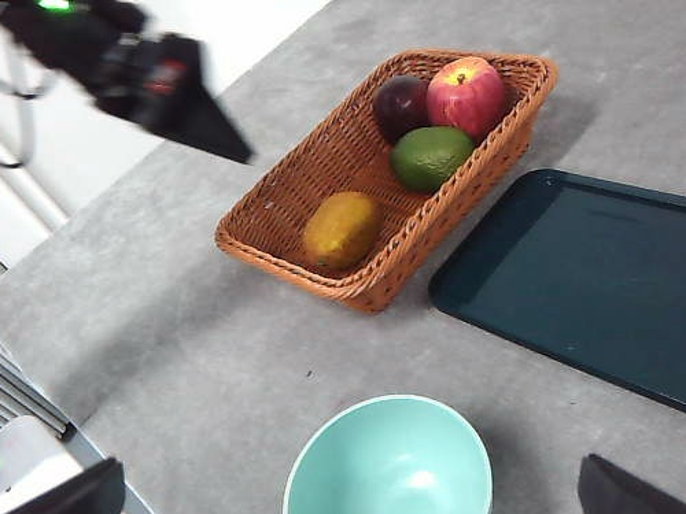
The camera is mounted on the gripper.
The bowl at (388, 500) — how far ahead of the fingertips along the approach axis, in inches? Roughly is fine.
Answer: around 9 inches
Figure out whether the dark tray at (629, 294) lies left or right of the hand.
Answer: right
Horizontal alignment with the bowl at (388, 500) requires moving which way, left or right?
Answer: right
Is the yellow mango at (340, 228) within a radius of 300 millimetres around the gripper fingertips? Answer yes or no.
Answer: no
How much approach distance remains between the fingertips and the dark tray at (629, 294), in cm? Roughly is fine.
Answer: around 30 centimetres
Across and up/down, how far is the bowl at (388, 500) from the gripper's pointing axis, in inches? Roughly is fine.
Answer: right: 1 inch; down: 7 inches
